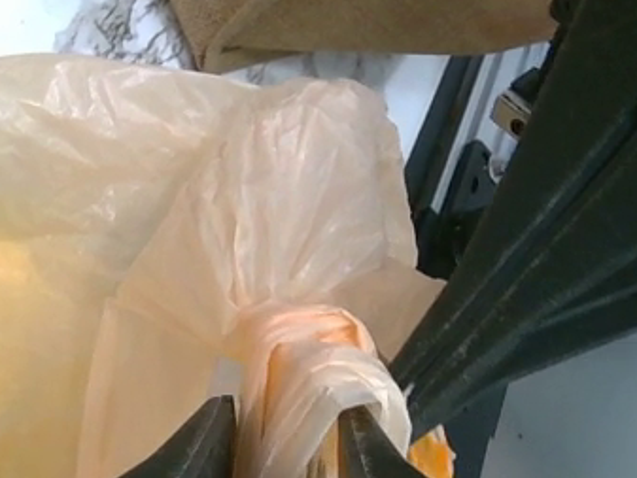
Range to pixel (577, 477) (m)? Just the number. Answer: 0.590
Is pixel (583, 229) more than 0.063 meters from where the picture was taken? (Y/N) Answer: Y
More than 0.069 meters between the camera and the knot at (303, 371)? (Y/N) Answer: Y
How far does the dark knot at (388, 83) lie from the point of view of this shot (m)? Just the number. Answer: Can't see any dark knot
